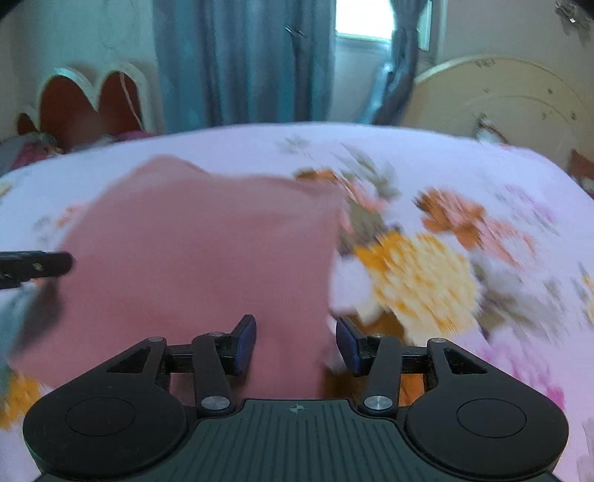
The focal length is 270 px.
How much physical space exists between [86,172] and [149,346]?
506 mm

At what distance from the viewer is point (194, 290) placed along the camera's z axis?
0.158 meters

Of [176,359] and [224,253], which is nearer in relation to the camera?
[176,359]

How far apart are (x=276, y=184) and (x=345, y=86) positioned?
1.142 metres

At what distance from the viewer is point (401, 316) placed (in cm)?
19.1

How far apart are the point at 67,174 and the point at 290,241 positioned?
54.2 centimetres

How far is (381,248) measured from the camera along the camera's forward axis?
0.246 metres

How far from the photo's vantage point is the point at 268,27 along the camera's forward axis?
897mm

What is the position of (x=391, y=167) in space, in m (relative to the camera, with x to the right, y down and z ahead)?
(0.136, -0.124, 0.358)

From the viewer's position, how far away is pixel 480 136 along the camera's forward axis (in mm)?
1049

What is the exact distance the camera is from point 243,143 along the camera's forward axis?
41.7 centimetres

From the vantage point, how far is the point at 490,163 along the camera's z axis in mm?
393

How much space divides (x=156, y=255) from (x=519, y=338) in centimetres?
30.1

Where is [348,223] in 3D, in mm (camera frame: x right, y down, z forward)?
(54, -33, 274)

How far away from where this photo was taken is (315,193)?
0.907ft

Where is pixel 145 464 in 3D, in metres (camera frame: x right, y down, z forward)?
(-0.028, 0.038, 0.035)

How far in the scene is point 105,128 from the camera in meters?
1.239

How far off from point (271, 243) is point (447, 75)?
1365 millimetres

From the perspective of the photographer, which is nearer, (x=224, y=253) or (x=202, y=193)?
(x=224, y=253)

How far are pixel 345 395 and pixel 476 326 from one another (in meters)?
0.126

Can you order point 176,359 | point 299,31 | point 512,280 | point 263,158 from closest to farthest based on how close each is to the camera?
point 176,359 < point 512,280 < point 263,158 < point 299,31

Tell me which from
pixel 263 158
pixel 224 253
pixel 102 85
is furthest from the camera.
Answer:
pixel 102 85

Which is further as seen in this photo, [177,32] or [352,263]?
[177,32]
